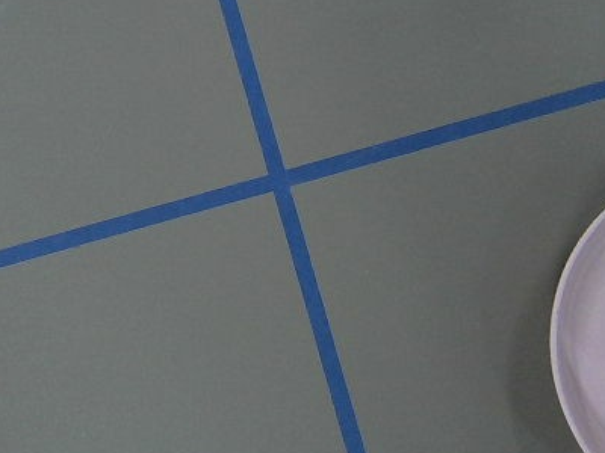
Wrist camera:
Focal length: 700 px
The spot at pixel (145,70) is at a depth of 41.2 centimeters.
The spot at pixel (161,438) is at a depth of 40.9 centimeters.
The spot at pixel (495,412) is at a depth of 41.6 centimeters.
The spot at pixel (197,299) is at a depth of 41.1 centimeters.
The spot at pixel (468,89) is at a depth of 41.8 centimeters.
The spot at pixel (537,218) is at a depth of 41.8 centimeters.
